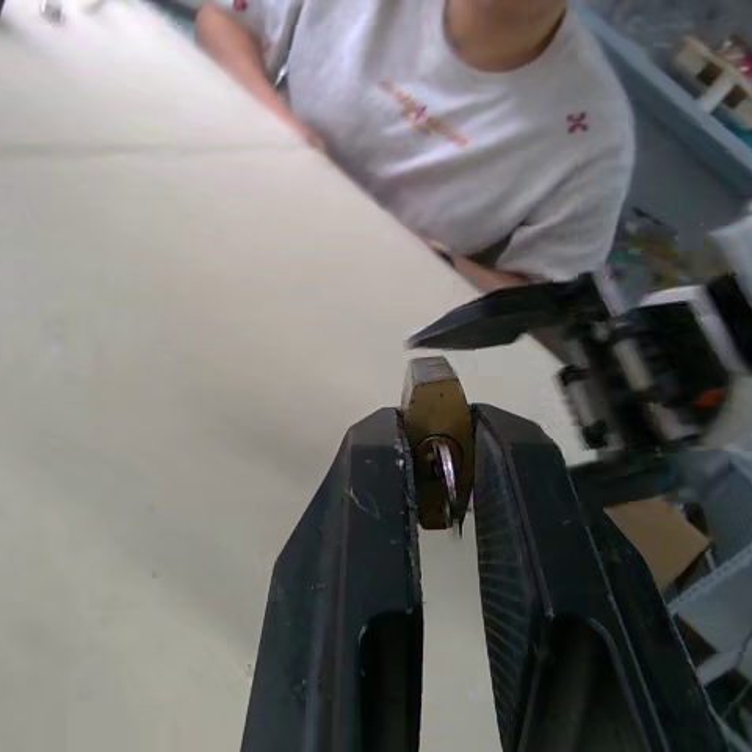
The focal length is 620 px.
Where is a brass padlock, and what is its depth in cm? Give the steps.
Location: (436, 426)
Opposite edges: (426, 358), (456, 525)
Size in pixels = √((456 − 426)² + (525 − 358)²) = 170 px
Actual size ≈ 2.8 cm
Depth = focal length × actual size / size in pixels = 620 × 2.8 / 170 = 10.2 cm
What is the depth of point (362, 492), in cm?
7.2
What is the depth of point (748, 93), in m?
1.173
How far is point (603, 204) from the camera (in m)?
0.705
